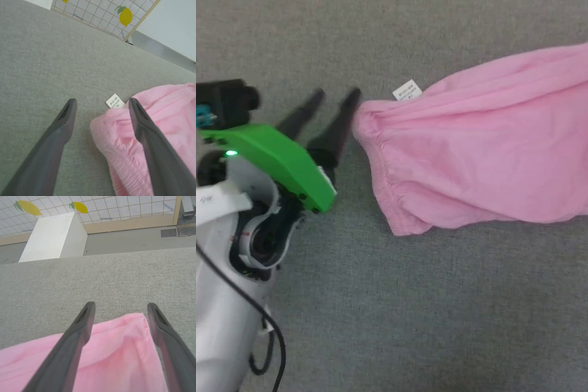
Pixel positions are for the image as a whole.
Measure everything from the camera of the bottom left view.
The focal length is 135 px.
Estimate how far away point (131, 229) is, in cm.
70.5
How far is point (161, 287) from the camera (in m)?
0.17
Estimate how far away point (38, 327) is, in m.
0.18
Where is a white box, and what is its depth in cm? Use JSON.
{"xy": [54, 236], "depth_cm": 60.1}
